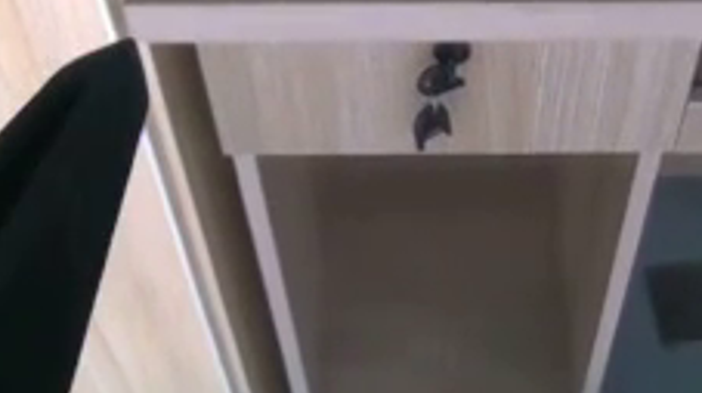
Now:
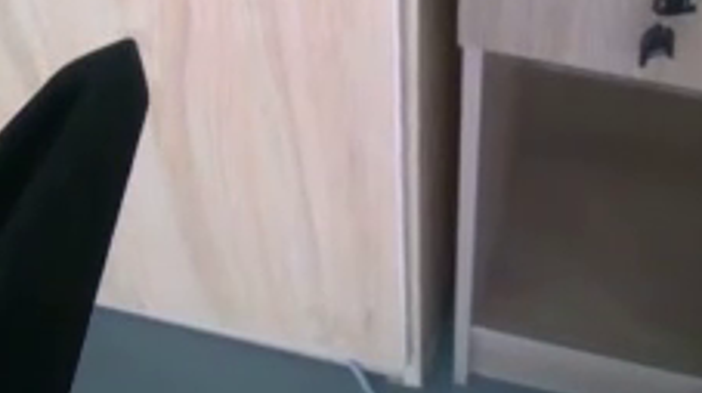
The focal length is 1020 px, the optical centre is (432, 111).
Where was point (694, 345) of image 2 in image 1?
[544, 379]
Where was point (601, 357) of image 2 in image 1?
out of view
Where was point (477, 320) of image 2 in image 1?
out of view
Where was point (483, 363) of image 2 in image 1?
out of view
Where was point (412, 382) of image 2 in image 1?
out of view
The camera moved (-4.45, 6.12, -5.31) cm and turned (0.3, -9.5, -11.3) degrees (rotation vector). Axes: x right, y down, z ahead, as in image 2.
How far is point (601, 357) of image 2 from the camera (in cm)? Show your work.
Same point in image 1: out of view, so can't triangulate
Depth ~ 101.8 cm
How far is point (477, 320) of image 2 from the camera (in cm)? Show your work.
Same point in image 1: out of view, so can't triangulate
Depth ~ 103.6 cm
